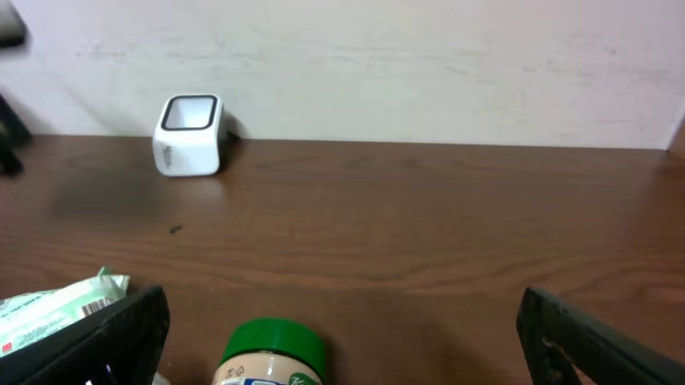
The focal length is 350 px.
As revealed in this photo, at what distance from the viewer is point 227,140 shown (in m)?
0.61

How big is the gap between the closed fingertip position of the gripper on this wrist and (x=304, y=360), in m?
0.12

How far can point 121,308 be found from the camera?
7.9cm

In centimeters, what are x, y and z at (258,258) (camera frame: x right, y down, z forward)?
(-8.3, 6.9, 35.8)

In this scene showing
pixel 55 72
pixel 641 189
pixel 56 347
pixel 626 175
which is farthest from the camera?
pixel 55 72

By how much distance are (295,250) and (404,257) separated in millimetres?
113

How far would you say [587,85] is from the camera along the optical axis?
55.2 centimetres

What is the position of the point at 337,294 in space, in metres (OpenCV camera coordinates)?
(-0.001, 0.095, 0.317)

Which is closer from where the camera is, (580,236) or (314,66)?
(580,236)

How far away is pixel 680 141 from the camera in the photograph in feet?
1.91

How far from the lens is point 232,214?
42.5cm

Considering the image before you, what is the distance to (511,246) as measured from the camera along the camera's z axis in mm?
378

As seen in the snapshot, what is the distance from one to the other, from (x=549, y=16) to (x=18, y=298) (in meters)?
0.70

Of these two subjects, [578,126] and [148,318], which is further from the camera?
[578,126]

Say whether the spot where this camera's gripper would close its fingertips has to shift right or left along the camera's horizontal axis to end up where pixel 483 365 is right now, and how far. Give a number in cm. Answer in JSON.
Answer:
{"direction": "right", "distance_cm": 10.8}

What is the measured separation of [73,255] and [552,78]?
69.1 cm

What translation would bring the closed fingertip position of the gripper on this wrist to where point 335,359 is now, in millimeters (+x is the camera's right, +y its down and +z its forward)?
(-3, 93, 167)

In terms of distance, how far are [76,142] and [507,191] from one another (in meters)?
0.71

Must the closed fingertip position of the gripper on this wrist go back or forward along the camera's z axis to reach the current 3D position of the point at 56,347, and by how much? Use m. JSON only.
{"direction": "back", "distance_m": 0.030}

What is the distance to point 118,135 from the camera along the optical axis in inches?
24.82

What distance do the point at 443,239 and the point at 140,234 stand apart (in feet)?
1.11

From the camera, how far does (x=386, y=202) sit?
0.45 m

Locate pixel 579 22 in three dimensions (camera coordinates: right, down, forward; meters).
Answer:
(0.355, -0.248, 0.507)

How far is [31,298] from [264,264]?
18.4cm

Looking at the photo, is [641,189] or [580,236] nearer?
[580,236]

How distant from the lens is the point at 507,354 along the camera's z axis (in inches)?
10.52

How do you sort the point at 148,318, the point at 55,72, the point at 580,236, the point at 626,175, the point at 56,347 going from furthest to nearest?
the point at 55,72, the point at 626,175, the point at 580,236, the point at 148,318, the point at 56,347
